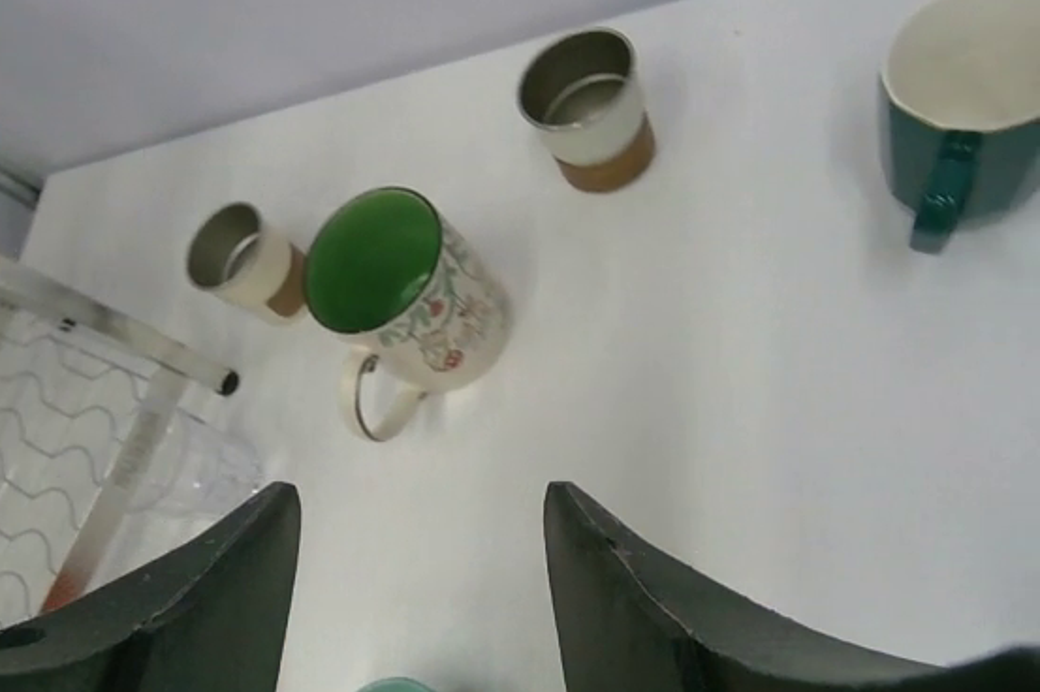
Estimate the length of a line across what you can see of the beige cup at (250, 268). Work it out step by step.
Real size ≈ 6.5 cm
Edges: (234, 303), (269, 230)
Size in pixels = √((269 - 234)² + (303 - 230)²) = 81 px
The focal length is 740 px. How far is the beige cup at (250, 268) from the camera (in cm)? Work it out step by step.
Distance from the camera = focal length · real size / size in pixels = 740 · 6.5 / 81 = 59.4 cm
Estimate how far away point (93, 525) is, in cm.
55.1
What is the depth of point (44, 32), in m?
0.68
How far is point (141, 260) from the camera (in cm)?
75.3
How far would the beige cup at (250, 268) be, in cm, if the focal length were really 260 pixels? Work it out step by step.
Distance from the camera = focal length · real size / size in pixels = 260 · 6.5 / 81 = 20.9 cm
